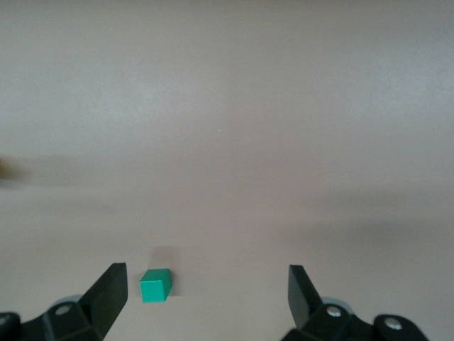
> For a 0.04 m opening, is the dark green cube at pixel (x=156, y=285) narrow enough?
Nope
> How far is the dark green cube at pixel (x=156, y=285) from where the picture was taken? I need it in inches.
It's 21.9 in away.
